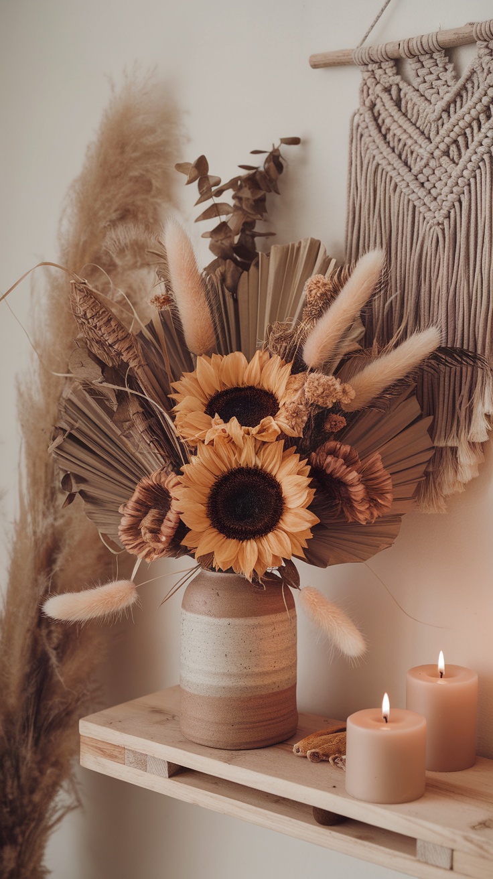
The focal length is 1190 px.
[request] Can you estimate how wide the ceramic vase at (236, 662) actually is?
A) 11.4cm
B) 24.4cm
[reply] A
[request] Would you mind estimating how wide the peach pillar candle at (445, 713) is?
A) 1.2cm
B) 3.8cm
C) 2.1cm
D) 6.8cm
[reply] D
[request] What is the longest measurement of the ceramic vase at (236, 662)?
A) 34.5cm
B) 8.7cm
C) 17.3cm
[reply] C
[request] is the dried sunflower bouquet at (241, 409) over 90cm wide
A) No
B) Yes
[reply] A
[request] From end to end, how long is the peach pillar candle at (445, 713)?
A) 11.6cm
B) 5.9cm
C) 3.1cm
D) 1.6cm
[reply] A
